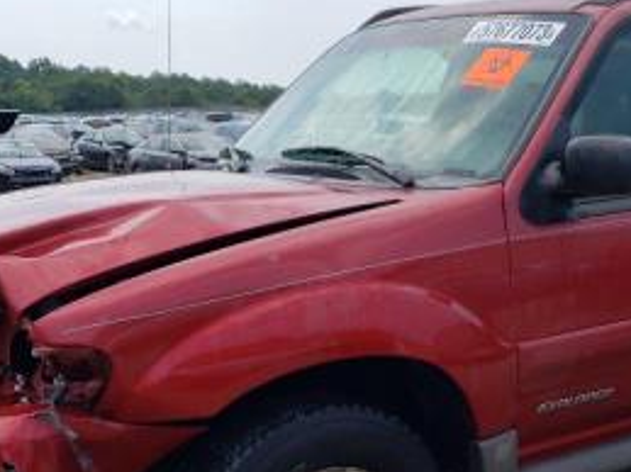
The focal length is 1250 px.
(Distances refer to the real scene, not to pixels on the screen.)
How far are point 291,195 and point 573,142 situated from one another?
83 centimetres

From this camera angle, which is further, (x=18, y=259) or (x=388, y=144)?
(x=388, y=144)

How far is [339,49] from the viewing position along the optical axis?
16.1 ft

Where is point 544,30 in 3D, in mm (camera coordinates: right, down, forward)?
(733, -656, 4039)

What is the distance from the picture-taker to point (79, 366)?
300 centimetres

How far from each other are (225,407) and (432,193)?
0.93 metres

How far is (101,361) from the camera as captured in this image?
9.77ft

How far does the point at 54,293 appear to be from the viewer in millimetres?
3057

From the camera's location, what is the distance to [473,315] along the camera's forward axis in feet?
11.5

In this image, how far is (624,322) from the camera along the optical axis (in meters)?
3.82

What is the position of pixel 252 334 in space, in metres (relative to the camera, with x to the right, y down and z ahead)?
(-0.16, 0.24, 3.12)

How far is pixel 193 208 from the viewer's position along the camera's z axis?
11.3 feet

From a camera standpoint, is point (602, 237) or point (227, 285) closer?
point (227, 285)

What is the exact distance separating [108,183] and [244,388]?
127 centimetres

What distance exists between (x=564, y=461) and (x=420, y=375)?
61 centimetres

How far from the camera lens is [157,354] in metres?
3.02

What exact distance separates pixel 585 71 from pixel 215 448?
5.44 feet

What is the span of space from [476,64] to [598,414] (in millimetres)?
1194

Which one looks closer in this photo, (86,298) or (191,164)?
(86,298)

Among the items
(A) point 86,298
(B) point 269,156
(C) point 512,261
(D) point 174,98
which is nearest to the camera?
(A) point 86,298

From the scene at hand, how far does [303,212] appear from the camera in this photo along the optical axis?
11.3 ft

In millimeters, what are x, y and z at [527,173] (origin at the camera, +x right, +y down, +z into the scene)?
(620, -183, 3666)

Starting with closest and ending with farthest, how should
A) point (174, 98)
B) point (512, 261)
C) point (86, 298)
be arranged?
point (86, 298) → point (512, 261) → point (174, 98)
